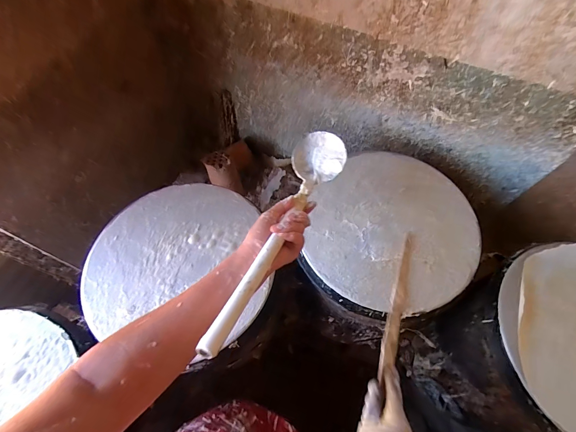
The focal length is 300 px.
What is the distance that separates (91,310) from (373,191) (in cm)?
61.5

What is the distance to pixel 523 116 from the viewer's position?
25.43 inches

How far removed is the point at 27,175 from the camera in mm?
788

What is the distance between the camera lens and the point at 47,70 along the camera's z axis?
750 mm

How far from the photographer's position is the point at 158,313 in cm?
33.6

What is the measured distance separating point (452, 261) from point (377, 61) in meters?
0.476

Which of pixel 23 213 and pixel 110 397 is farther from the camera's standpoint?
pixel 23 213

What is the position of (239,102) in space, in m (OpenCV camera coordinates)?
(-0.169, -0.398, 1.054)

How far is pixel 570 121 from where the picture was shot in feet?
2.007

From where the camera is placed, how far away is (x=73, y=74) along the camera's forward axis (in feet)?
2.618

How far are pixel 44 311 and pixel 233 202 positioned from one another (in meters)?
0.448

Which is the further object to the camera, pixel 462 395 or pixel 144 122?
pixel 144 122

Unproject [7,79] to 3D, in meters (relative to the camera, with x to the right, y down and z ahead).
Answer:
(-0.638, -0.310, 0.687)

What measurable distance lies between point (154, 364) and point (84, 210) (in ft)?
2.773

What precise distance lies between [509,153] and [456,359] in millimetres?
506

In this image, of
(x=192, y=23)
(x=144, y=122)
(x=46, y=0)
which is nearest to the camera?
(x=46, y=0)

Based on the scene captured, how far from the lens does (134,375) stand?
0.290 meters

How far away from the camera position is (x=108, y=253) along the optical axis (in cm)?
63.0

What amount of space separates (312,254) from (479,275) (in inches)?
16.50

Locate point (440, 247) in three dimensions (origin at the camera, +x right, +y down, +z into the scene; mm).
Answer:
(310, 63, 611)

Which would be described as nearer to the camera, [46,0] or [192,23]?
[46,0]

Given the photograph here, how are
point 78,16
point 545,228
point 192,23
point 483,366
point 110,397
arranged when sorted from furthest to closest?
point 545,228 → point 192,23 → point 78,16 → point 483,366 → point 110,397

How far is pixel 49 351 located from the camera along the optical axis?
0.551m
